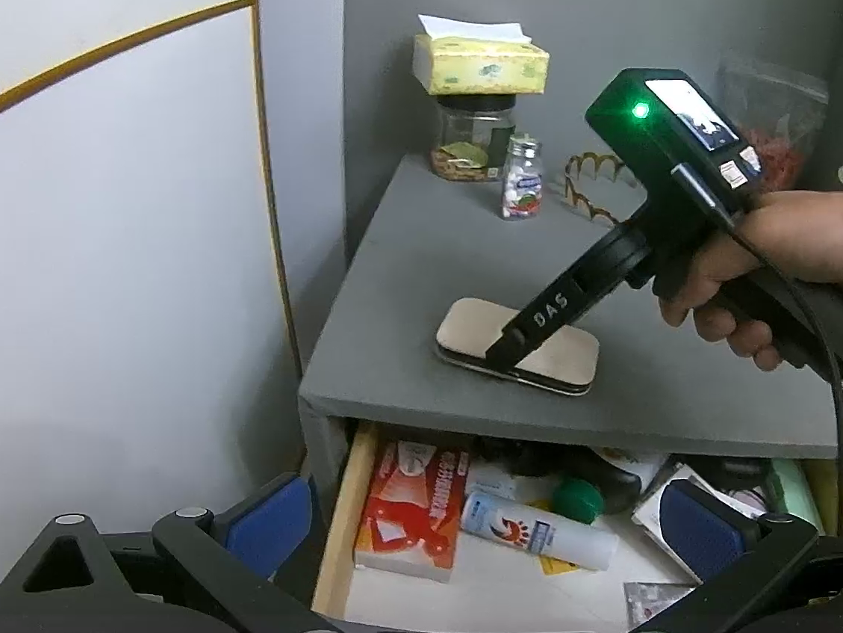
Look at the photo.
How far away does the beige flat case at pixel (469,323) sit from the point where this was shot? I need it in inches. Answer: approximately 15.8 in
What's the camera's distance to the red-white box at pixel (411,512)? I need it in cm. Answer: approximately 42.1 cm
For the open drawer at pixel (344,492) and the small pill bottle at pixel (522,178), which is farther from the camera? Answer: the small pill bottle
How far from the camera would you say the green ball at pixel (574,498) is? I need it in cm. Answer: approximately 43.1 cm
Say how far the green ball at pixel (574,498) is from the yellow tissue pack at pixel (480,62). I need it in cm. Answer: approximately 43.1 cm
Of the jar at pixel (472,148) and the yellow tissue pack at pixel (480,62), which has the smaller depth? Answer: the yellow tissue pack
